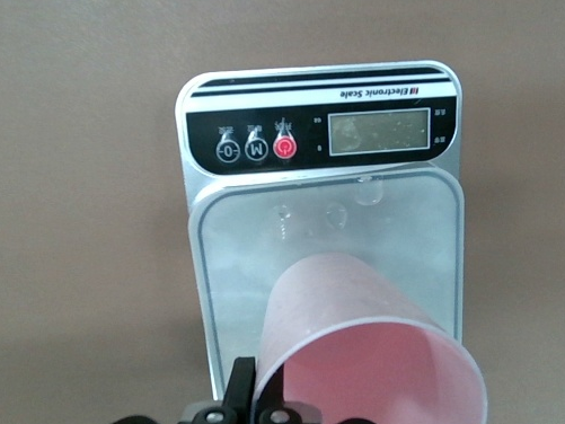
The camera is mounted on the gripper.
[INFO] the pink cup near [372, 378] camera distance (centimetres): 19.2
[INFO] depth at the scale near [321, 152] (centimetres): 21.5
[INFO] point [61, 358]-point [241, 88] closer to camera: point [241, 88]
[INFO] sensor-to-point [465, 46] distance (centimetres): 24.1
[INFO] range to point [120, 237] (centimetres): 25.1
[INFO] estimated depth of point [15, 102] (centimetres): 22.7
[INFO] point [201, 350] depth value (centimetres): 27.5
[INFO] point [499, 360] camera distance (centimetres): 29.7
